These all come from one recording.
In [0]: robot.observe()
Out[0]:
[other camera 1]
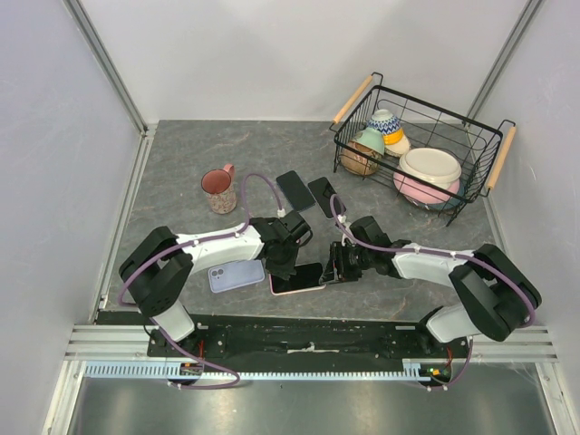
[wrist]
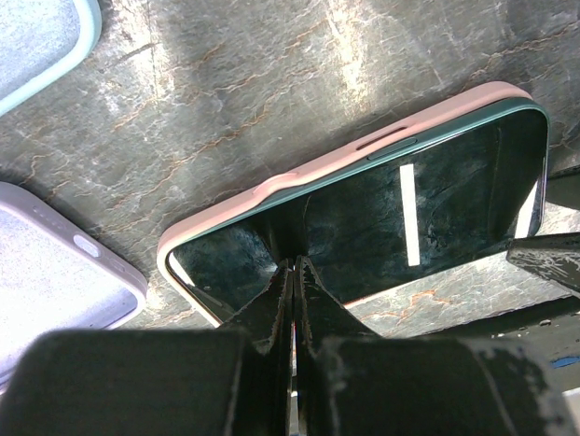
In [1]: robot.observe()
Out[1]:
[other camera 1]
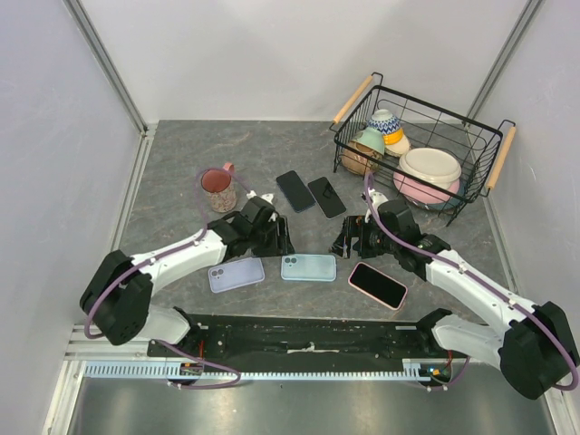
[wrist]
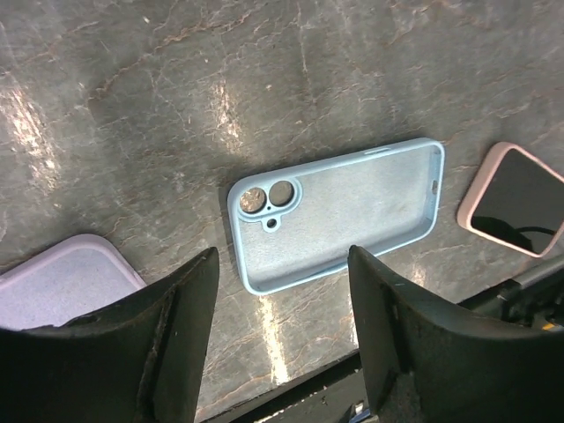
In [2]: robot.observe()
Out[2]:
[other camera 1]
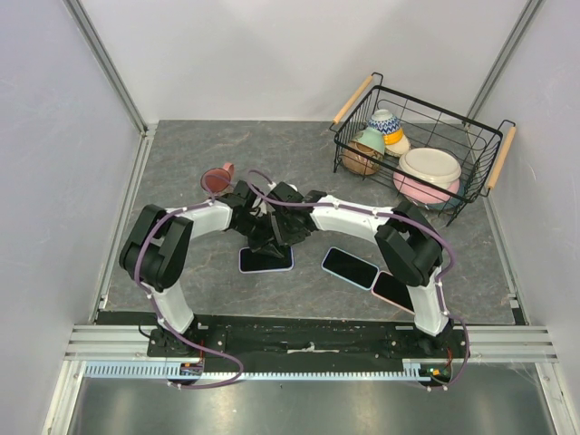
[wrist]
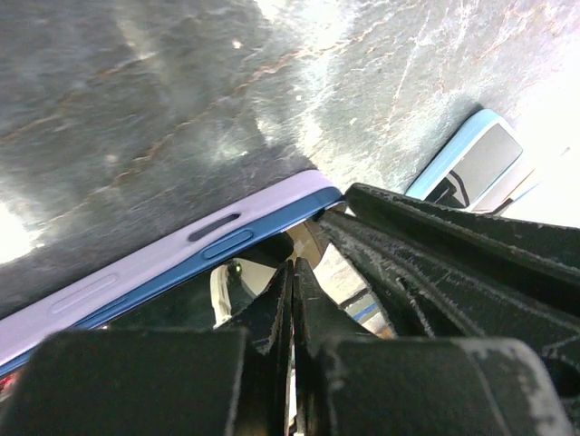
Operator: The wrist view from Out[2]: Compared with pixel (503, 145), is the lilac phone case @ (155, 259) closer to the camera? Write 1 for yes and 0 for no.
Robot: 1
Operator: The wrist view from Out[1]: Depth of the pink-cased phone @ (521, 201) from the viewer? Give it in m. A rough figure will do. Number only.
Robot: 0.30
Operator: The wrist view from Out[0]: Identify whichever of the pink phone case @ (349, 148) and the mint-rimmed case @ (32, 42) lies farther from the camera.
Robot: pink phone case
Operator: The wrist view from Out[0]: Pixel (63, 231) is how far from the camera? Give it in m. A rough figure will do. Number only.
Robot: 0.13
